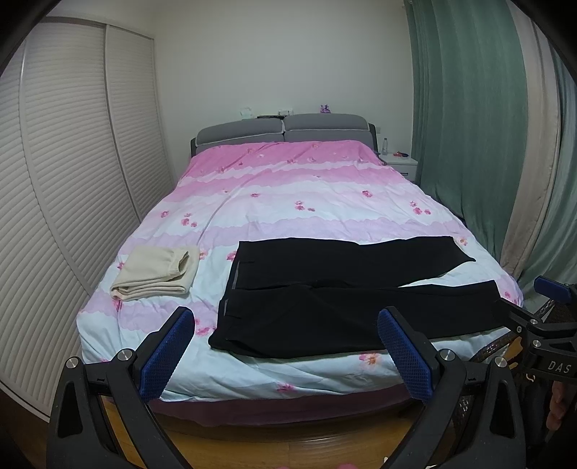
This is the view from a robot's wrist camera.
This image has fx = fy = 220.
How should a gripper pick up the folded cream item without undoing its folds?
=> Grip all of its layers together at a folded edge and lift slowly while keeping it level.
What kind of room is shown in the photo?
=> A bedroom
As seen in the photo, which lies farther from the camera: the folded cream garment at 155,274 or the point at 206,174? Tell me briefly.
=> The point at 206,174 is deeper.
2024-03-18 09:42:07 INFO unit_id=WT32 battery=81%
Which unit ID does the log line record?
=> WT32
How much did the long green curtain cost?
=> Can't tell from the photo
